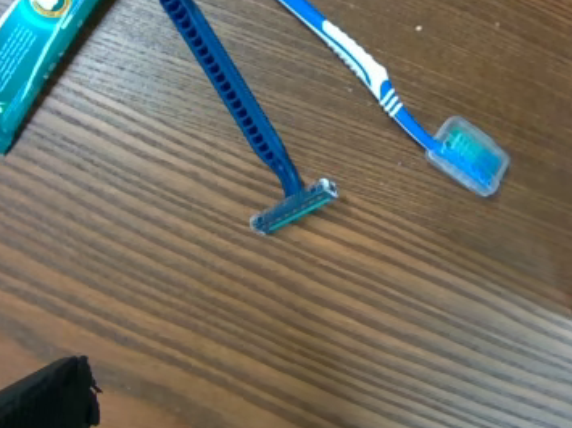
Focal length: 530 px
What's the camera depth reading for the point at (208, 86) in metres? 0.237 metres.
In this picture, how far from the camera is the point at (78, 58) in metres? 0.236 metres.
Give me the depth of the point at (377, 308). (in metres) 0.250 metres.
Find the depth of the point at (297, 18). (in metres) 0.234 metres.
How far do you reckon the point at (377, 308) is from the point at (455, 37) in metres? 0.134 metres.
Give the depth of the point at (455, 37) relative to the camera. (in metres) 0.236 metres.
Check whether the distance from the camera to the point at (289, 222) exceeds 0.2 metres. (yes/no) Yes.
Could you estimate how far the point at (20, 348) is from the camera in metres? 0.250 metres.
